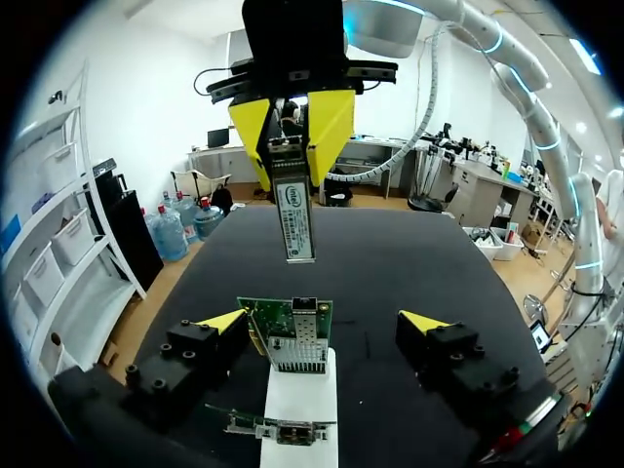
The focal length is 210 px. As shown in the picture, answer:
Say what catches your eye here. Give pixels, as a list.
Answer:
- module [293,210]

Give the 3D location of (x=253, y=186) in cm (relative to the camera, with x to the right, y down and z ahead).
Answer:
(-103.3, -77.7, 289.7)

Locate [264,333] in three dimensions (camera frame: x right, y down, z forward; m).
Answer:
(-0.046, 0.078, 0.150)

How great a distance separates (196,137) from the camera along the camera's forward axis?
7.205 feet

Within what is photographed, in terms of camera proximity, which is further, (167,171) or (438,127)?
(438,127)

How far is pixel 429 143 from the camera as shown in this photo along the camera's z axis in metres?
2.014

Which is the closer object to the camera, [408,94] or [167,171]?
[167,171]

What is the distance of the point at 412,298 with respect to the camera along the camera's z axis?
31.0cm

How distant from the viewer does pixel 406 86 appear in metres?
2.066

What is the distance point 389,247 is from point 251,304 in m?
0.359

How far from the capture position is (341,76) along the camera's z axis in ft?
0.372

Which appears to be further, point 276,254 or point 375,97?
point 375,97

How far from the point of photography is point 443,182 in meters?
1.888

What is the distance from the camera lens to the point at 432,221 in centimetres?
53.6

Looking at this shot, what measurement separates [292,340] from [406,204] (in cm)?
273.4

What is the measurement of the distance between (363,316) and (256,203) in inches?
97.29

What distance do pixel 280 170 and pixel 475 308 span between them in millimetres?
380

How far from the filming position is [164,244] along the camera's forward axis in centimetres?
135.8
